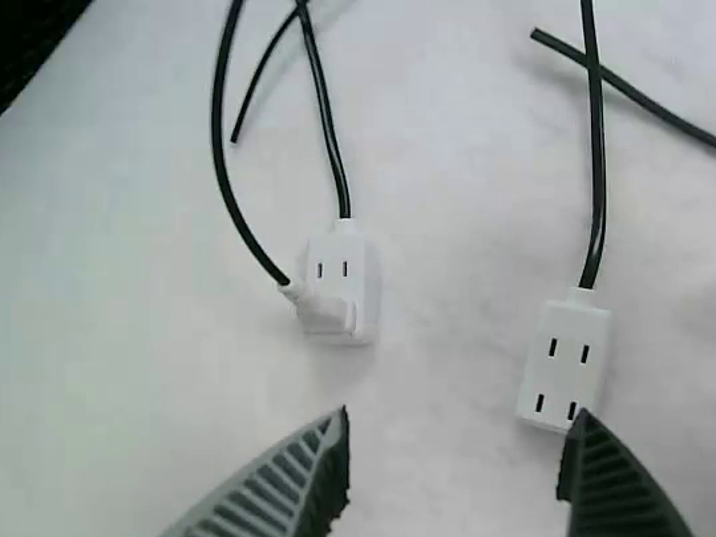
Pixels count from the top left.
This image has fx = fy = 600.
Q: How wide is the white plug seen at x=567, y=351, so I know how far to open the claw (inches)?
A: 1.1 inches
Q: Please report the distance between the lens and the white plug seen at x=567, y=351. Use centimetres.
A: 23.5 centimetres
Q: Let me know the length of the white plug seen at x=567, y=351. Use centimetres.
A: 5.7 centimetres
